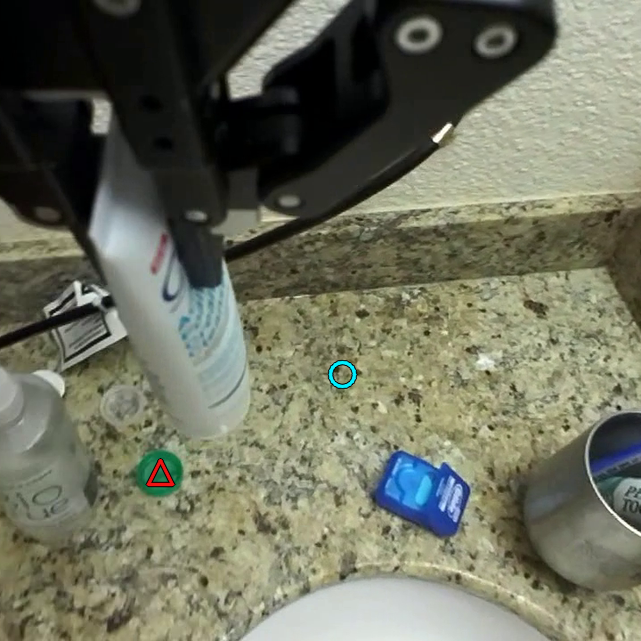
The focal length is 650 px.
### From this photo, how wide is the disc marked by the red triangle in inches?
1.3 inches

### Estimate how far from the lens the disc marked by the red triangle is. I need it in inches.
17.7 inches

